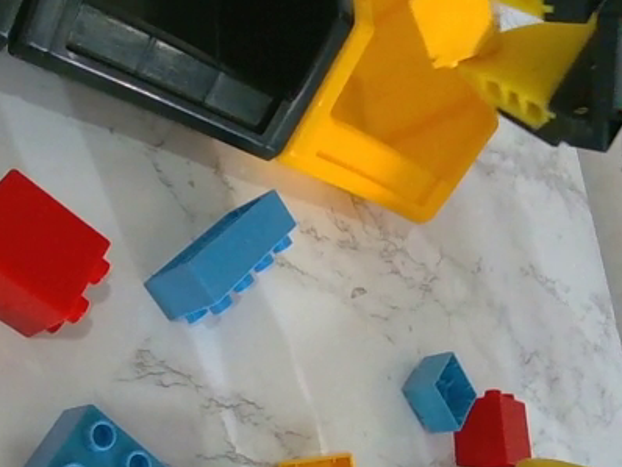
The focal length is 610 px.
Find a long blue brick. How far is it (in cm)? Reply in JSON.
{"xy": [216, 267], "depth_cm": 23.1}
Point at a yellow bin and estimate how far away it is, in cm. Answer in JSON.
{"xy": [394, 128], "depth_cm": 37.4}
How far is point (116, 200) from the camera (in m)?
0.25
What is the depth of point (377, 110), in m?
0.39
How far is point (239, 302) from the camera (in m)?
0.28
